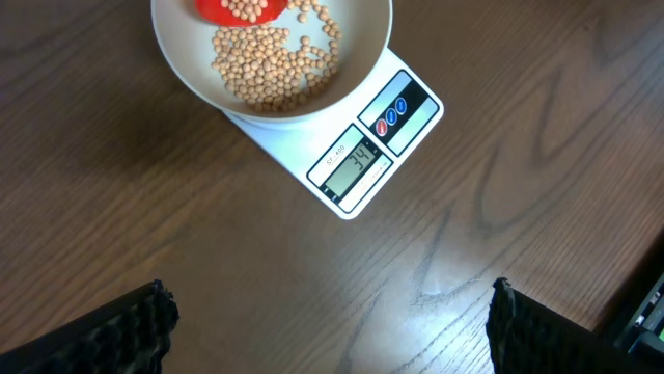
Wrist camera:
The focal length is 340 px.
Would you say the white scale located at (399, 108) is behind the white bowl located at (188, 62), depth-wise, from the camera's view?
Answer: yep
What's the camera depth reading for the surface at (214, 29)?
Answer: 28.5 cm from the camera.
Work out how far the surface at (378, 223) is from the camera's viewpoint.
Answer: That's 33.3 cm.
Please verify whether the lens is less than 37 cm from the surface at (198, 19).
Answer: yep
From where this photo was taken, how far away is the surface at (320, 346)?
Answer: I'd say 32.0 cm.
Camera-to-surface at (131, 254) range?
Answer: That's 31.1 cm.
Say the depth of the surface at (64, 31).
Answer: It's roughly 32.0 cm from the lens.
